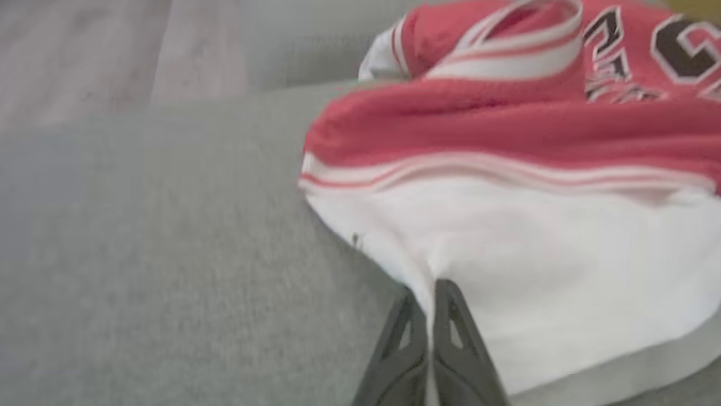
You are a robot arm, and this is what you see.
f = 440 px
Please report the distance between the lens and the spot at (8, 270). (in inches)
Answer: 6.3 in
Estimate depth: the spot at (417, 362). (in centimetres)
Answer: 7.6 cm
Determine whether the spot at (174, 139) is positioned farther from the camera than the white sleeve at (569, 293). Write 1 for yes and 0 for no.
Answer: 1
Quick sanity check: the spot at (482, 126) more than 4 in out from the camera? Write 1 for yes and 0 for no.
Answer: 1
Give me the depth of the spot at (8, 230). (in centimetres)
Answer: 18.1 cm
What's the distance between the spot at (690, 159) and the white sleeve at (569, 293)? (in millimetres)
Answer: 86 mm
